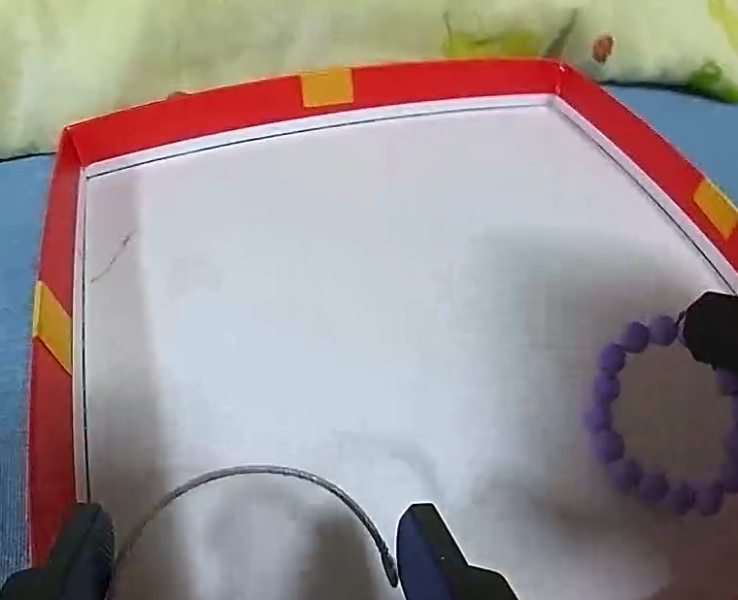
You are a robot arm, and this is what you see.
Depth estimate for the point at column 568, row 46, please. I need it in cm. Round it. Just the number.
32
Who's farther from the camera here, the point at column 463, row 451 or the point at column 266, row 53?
point at column 266, row 53
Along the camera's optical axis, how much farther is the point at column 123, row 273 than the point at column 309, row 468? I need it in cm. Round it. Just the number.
5
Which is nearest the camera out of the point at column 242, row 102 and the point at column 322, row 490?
point at column 322, row 490
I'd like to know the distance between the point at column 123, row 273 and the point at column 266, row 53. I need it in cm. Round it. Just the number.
15
